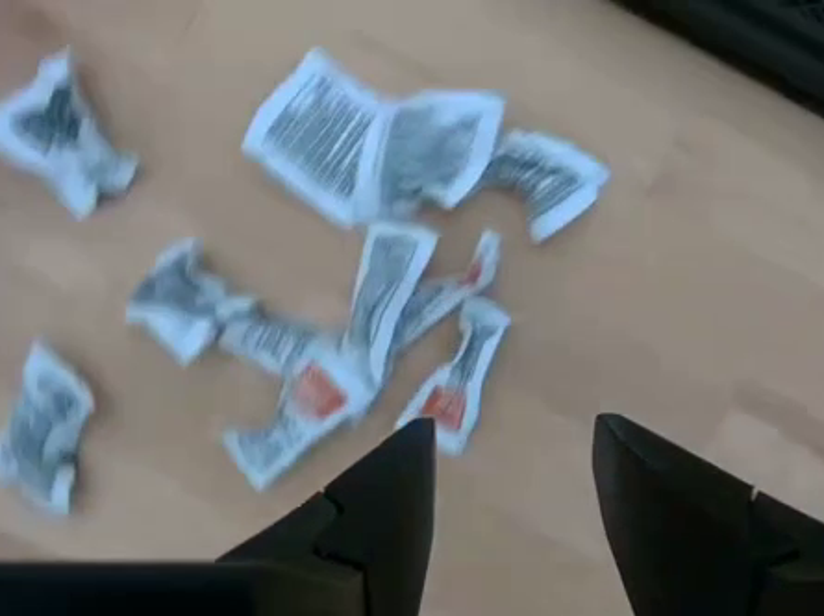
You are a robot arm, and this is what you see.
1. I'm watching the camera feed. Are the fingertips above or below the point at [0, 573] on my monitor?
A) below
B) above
B
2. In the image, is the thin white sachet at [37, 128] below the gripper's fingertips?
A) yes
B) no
B
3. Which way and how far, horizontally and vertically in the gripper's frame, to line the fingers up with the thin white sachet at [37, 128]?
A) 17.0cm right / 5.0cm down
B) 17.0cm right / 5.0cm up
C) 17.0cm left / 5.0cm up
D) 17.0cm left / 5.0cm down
C
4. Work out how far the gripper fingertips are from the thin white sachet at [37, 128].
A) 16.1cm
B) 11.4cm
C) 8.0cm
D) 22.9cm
D
